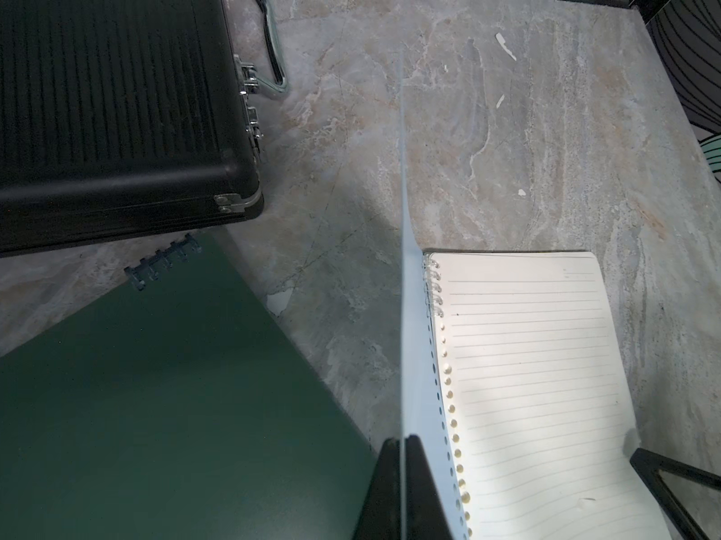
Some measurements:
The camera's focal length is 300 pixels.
If one sentence says the beige notebook near (x=538, y=406) is not left of centre and another says the beige notebook near (x=538, y=406) is not right of centre, which sentence is wrong, the second or the first?
Answer: The second.
Suppose the beige notebook near (x=538, y=406) gets nudged to the left in the picture; would it end up more centred?
Answer: Yes.
